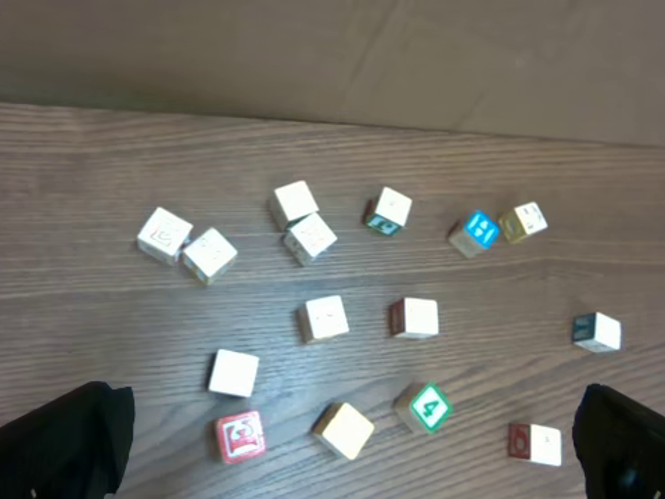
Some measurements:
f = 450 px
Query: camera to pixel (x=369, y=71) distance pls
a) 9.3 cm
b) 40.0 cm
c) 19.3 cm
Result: b
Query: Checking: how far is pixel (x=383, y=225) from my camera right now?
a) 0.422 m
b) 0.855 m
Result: a
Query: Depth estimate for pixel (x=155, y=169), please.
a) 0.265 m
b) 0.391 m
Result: b
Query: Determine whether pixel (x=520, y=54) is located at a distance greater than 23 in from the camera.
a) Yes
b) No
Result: b
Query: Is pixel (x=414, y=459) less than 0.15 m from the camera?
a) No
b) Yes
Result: a
